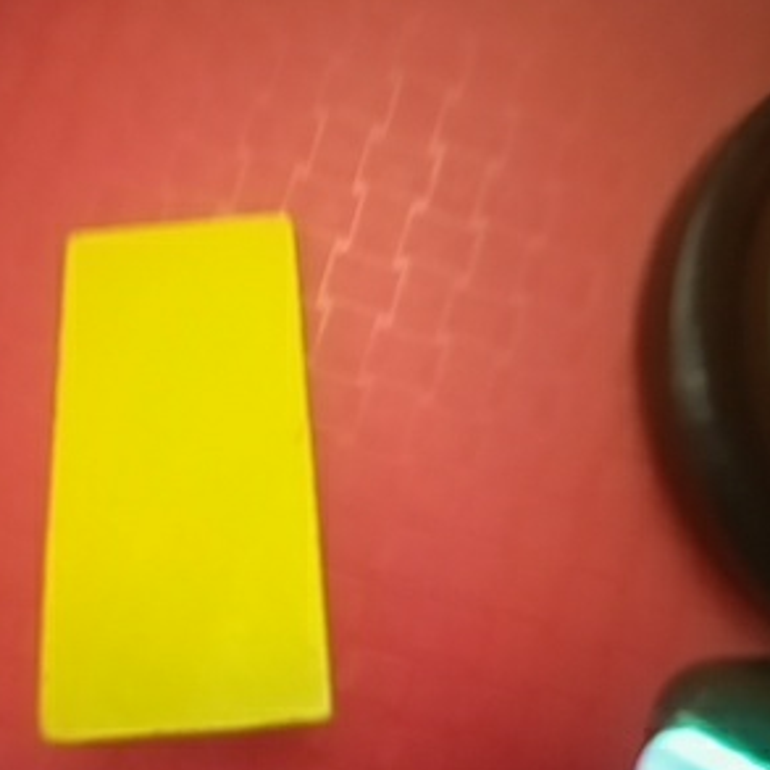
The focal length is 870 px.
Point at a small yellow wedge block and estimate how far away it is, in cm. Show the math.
Pixel: (187, 626)
Edges: (55, 487), (314, 468)
Size in pixels = √((314 - 55)² + (487 - 468)²) = 260 px
Actual size ≈ 3.0 cm
Distance from the camera = focal length · actual size / size in pixels = 870 · 3.0 / 260 = 10.0 cm
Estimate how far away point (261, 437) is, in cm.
9.9
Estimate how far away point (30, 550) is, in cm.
11.4
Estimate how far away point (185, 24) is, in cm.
11.8
